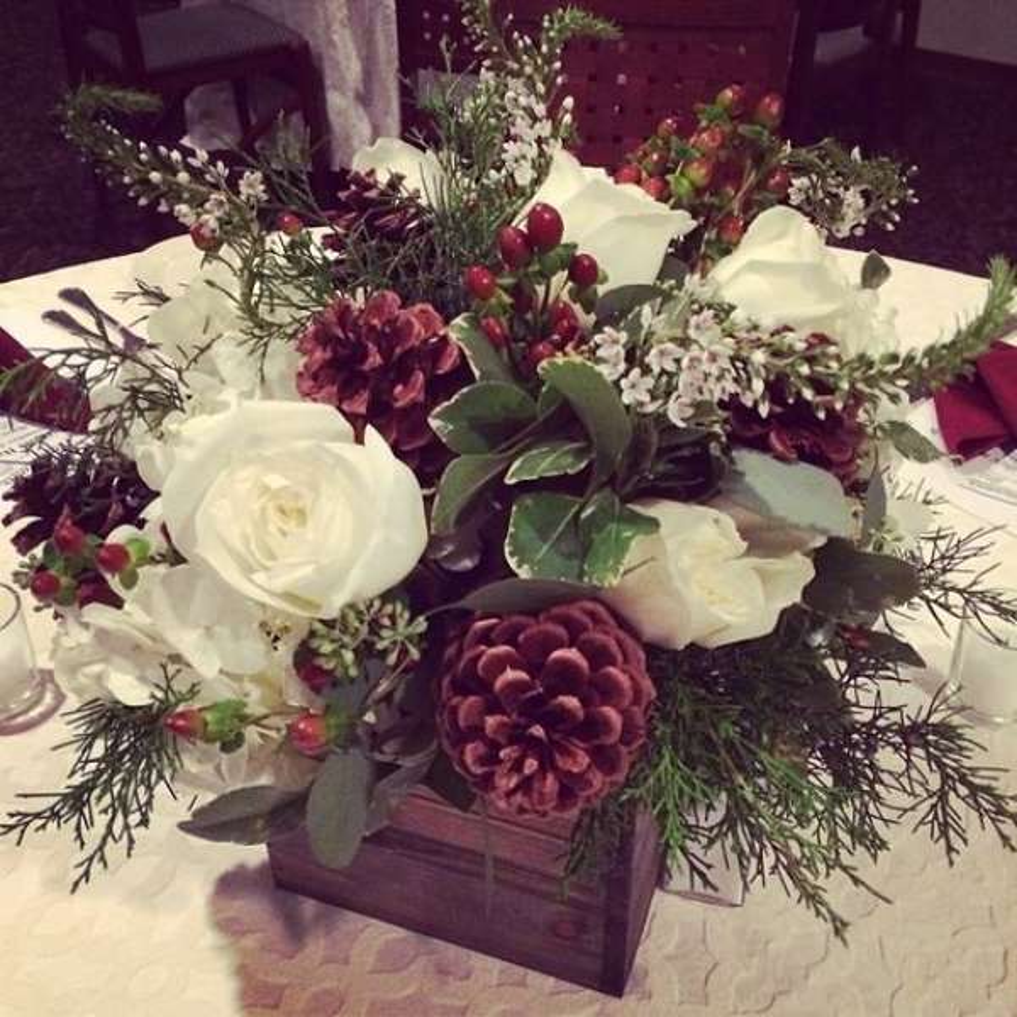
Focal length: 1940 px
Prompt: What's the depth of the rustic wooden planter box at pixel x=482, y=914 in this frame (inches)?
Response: 32 inches.

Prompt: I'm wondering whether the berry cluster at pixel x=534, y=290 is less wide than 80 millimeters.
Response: Yes.

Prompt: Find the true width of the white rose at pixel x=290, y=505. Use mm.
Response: 88 millimeters.

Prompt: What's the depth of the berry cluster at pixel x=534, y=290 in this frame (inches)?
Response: 27 inches.

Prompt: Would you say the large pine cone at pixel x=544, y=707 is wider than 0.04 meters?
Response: Yes.

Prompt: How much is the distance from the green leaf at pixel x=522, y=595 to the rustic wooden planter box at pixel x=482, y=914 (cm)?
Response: 22 centimeters.

